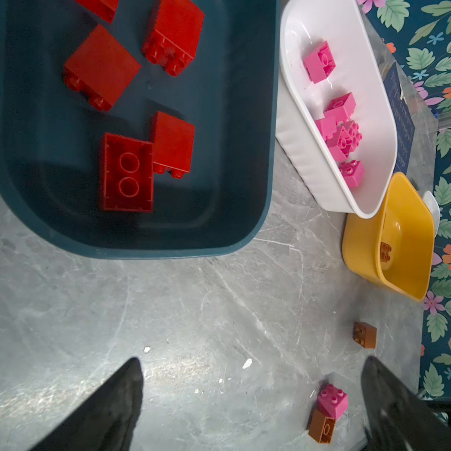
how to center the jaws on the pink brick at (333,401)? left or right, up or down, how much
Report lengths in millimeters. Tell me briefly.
104mm to the right and 275mm down, roughly.

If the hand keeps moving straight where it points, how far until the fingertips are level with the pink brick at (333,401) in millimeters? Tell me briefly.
Around 148mm forward.

